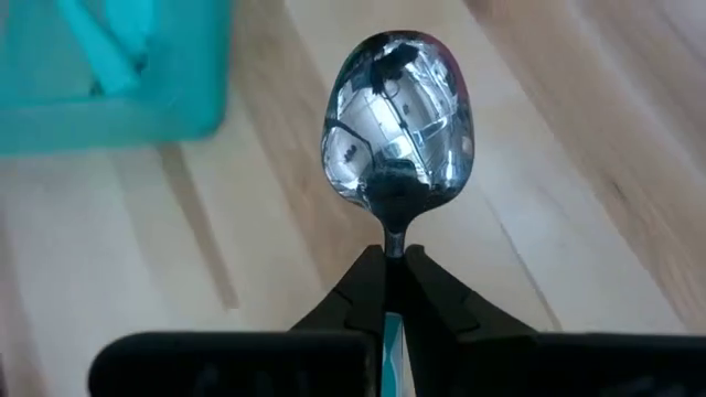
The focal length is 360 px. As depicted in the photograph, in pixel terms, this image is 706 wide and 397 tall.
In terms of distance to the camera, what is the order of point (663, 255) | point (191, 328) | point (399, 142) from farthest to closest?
point (191, 328) → point (663, 255) → point (399, 142)

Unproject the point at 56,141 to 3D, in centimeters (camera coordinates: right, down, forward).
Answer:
(-18.0, -3.6, 21.2)

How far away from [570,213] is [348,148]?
0.129 metres

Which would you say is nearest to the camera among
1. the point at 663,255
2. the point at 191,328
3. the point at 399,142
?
the point at 399,142

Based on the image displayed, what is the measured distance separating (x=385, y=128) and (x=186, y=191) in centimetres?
15.4

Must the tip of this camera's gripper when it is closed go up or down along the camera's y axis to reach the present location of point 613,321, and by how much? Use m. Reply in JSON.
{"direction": "down", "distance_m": 0.035}

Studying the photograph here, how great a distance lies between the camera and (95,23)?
0.216 meters

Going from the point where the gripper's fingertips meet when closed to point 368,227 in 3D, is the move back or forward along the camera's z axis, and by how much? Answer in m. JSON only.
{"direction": "forward", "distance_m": 0.073}

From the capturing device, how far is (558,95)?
180 millimetres

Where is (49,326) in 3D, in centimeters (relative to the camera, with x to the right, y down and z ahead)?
(-17.4, 7.1, 20.0)

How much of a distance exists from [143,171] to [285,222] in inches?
3.77

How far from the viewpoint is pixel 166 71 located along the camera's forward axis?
20.5 centimetres

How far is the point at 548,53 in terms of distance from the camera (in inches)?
7.31

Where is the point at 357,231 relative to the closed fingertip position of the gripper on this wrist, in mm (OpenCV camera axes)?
(-10, -3, 73)

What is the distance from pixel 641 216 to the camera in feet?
0.534

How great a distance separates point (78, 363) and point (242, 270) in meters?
0.105

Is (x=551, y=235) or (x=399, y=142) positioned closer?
(x=399, y=142)

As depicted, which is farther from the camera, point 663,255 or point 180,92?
point 180,92

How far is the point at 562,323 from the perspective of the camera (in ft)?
0.522

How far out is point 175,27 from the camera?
0.210 metres

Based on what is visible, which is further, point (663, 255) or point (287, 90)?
point (287, 90)

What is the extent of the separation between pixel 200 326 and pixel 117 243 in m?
0.072

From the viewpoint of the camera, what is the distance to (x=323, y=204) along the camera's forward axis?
7.41 inches

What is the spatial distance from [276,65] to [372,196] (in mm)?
151

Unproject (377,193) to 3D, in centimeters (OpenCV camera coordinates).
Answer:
(0.6, -0.2, 9.3)

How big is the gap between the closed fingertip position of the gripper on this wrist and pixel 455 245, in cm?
7.4

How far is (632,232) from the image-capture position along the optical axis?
6.38 inches
